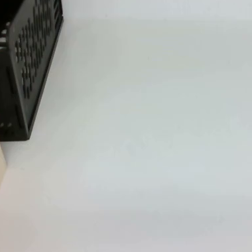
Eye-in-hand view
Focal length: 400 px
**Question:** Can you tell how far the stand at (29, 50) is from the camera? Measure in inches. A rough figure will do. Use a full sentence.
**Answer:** Looking through the camera, the stand at (29, 50) is about 15in away.

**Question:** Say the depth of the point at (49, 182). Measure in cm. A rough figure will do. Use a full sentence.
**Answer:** In camera coordinates, the point at (49, 182) has a depth of 34cm.

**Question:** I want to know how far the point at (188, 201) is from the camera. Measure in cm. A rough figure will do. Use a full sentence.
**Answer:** Measured from the camera, the point at (188, 201) is 32cm away.

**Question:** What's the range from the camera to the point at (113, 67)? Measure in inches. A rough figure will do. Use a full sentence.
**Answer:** From the viewpoint of this photo, the point at (113, 67) is 19in away.

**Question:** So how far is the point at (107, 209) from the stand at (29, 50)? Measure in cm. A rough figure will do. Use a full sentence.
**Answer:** The segment joining the point at (107, 209) and the stand at (29, 50) has a length of 17cm.

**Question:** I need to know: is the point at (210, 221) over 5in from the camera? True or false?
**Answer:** True.

